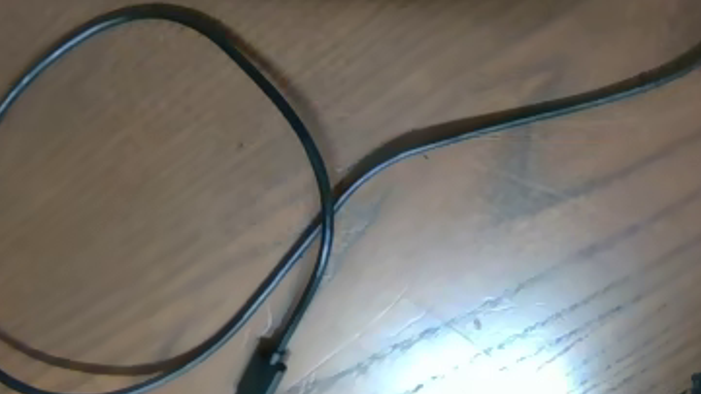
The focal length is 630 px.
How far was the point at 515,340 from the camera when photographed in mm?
264

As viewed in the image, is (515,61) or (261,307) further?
(261,307)

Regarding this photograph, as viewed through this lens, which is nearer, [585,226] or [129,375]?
[585,226]

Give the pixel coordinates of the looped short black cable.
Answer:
(142,12)

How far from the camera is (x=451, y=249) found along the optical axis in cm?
26.3

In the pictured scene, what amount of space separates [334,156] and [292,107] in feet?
0.087

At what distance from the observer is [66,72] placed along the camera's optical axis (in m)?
0.272

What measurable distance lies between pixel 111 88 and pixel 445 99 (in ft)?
0.464

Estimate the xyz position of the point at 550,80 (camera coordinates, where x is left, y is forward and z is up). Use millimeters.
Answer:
(-79, 251, 46)

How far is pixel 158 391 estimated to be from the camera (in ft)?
0.934

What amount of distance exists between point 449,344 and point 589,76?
12.3 centimetres

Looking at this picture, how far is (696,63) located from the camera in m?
0.243

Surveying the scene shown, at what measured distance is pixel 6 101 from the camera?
10.82 inches

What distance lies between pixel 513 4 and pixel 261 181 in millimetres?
124

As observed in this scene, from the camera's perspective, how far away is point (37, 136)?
27.7cm

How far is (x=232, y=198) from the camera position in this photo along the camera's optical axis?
0.270m

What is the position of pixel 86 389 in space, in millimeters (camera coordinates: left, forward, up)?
(124, 289, -90)
